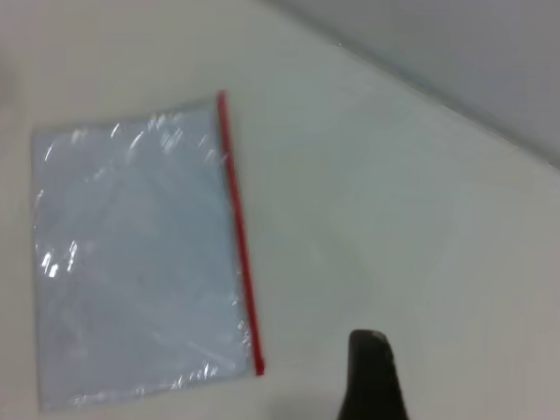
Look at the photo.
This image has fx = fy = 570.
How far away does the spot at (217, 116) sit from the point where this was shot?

Approximately 71.6 cm.

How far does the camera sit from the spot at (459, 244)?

It's roughly 67.9 cm from the lens.

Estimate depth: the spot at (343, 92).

73.5 cm, roughly.

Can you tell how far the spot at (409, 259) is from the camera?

Approximately 67.0 cm.

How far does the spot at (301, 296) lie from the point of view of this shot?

64.9 cm.

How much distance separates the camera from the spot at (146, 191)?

Somewhere near 68.0 cm.

